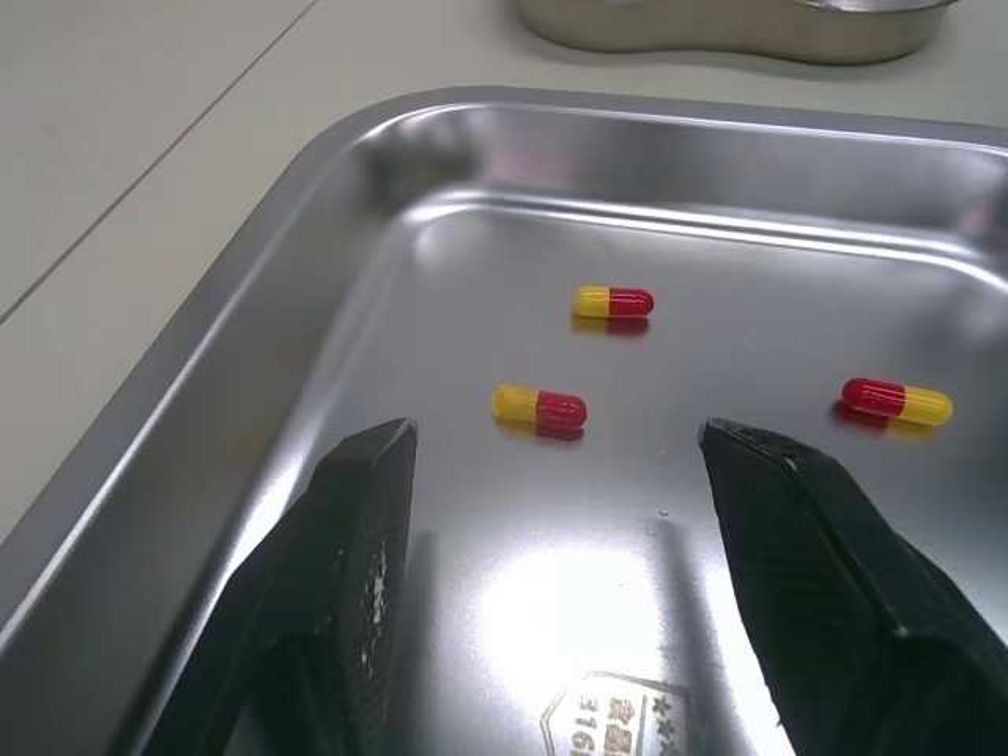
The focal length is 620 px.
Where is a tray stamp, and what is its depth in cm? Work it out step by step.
Pixel: (607, 709)
Edge pixels: (544, 713), (685, 713)
Size in pixels = 685 - 544 = 141 px
True size ≈ 2.3 cm
Depth = focal length * true size / size in pixels = 620 * 2.3 / 141 = 10.1 cm
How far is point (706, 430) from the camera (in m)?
0.114
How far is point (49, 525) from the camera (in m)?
0.095
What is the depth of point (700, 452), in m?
0.128
